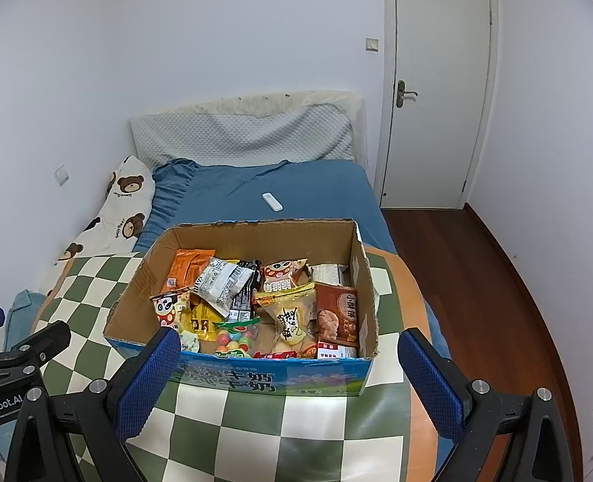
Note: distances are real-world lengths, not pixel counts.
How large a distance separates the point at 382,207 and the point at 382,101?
0.83m

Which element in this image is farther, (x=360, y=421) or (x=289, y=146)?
(x=289, y=146)

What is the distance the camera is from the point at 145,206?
121.6cm

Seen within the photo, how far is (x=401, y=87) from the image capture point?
1356 mm

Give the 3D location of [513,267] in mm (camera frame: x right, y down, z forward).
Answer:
(1511, 165, 1383)

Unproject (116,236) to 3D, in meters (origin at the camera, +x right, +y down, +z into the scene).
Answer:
(-0.847, -0.028, 1.048)

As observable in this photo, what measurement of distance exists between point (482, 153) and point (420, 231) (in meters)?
0.84

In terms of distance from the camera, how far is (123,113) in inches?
51.30

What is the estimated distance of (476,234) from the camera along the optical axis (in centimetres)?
172.0

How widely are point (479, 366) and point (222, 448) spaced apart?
1.28 meters

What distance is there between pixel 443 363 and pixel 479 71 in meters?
2.04

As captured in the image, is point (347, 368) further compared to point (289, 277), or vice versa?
point (289, 277)

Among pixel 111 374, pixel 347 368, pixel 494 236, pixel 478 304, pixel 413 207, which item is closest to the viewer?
pixel 347 368

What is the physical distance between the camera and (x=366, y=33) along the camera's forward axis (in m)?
1.15

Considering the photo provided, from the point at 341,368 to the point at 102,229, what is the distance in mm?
1284

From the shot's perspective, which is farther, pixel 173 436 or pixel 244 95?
pixel 244 95

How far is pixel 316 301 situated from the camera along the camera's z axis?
1.163 ft

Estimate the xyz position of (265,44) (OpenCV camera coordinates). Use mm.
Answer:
(-164, -1113, 1193)

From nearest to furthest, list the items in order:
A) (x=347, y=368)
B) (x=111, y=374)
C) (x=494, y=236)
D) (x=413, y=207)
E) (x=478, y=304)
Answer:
(x=347, y=368), (x=111, y=374), (x=478, y=304), (x=494, y=236), (x=413, y=207)

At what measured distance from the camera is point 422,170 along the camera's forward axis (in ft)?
5.78

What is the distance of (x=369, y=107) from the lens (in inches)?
57.64

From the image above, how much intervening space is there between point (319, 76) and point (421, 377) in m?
1.61

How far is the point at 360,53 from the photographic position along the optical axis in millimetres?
1236
